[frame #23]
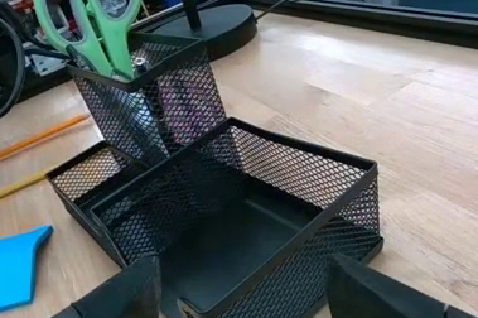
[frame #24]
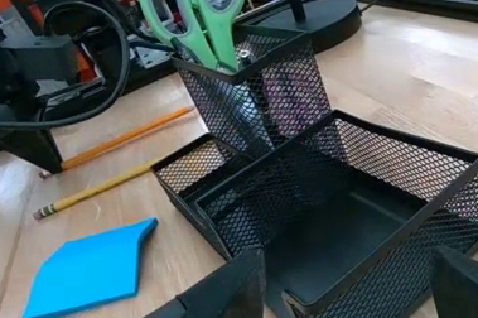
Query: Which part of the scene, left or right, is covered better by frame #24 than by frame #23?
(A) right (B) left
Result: B
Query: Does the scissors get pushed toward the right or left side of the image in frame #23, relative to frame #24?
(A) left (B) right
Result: A
